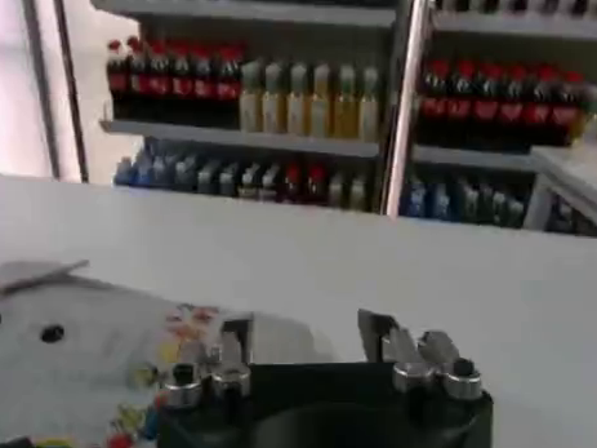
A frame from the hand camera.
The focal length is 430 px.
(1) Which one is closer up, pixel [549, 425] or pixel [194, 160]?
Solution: pixel [549, 425]
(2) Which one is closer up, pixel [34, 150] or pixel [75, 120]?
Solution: pixel [75, 120]
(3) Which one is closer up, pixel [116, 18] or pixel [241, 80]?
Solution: pixel [241, 80]
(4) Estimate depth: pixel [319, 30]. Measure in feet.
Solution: about 4.9ft
